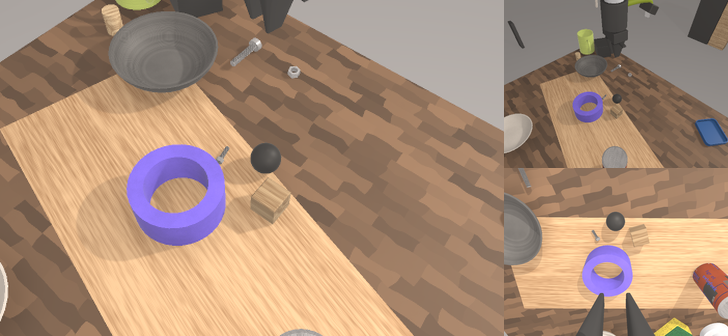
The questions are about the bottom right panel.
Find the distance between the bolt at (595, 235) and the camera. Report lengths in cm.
~36.8 cm.
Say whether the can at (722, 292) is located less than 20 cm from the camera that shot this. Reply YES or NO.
NO.
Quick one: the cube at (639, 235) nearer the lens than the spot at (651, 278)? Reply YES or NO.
YES.
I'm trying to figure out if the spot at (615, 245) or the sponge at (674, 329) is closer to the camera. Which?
The spot at (615, 245).
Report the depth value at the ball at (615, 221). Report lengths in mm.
~322 mm.
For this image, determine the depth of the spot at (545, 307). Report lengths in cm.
~46.9 cm.
